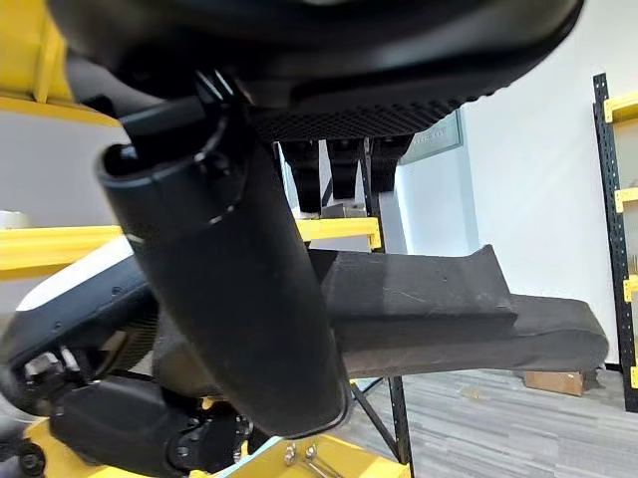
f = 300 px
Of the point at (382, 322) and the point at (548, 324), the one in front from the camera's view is the point at (382, 322).
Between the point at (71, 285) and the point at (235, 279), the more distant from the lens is the point at (71, 285).
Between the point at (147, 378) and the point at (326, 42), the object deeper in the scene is the point at (147, 378).
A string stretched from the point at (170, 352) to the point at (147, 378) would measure 37 millimetres.
